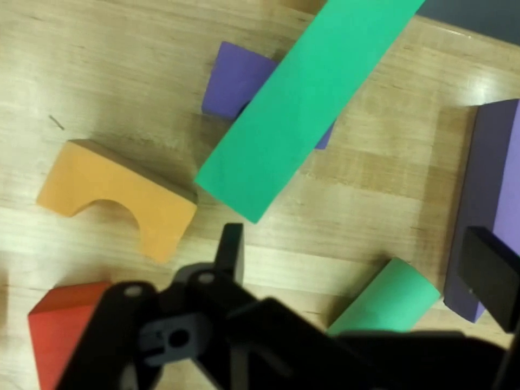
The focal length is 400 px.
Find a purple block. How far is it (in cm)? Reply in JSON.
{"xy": [237, 81], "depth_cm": 21.5}
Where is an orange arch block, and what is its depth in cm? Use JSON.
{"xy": [118, 181], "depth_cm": 21.0}
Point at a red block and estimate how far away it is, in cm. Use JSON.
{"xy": [61, 330], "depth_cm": 21.5}
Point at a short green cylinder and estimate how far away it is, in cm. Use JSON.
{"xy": [388, 303], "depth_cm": 25.7}
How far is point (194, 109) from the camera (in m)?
0.249
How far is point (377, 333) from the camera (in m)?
0.097
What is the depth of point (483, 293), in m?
0.143
